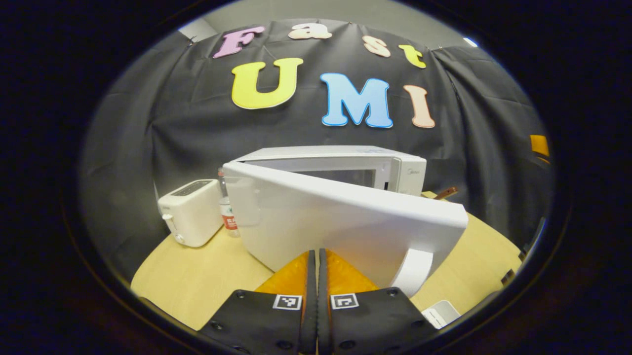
As the crow flies, the handle near <414, 270> to the microwave door near <341, 227> is 76mm.
Between the microwave door near <341, 227> and the handle near <414, 270>, the more distant from the lens is the microwave door.
From where the picture was taken, pixel <259, 284> is about 260mm away.
